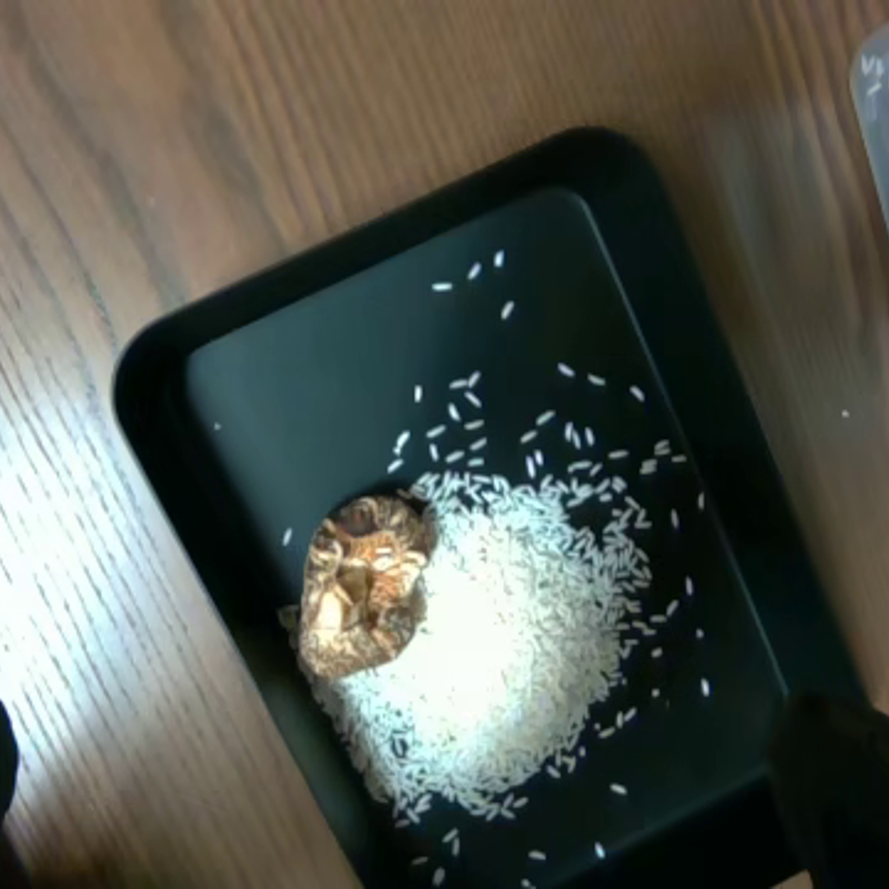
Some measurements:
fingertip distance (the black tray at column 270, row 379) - 8 inches.
